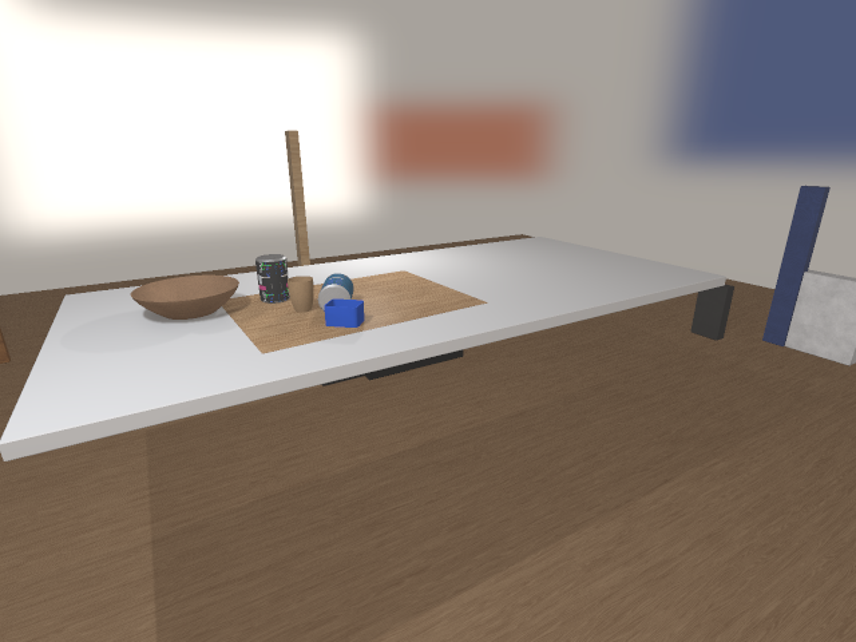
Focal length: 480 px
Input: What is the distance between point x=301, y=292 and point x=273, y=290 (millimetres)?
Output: ~120 mm
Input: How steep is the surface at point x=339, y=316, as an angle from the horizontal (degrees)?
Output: ~90 deg
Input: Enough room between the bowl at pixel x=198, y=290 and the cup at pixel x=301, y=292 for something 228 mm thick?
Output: no
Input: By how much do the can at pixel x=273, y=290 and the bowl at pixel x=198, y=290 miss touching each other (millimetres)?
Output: ~45 mm
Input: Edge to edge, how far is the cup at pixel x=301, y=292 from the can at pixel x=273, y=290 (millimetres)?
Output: ~59 mm
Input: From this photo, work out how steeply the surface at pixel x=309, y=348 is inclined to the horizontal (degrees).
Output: ~0 deg
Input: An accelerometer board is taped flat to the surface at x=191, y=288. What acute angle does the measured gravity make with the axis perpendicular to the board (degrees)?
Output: ~47 deg
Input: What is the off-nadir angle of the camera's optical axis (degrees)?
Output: ~70 deg
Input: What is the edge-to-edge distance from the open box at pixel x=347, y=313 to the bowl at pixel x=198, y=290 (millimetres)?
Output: ~236 mm
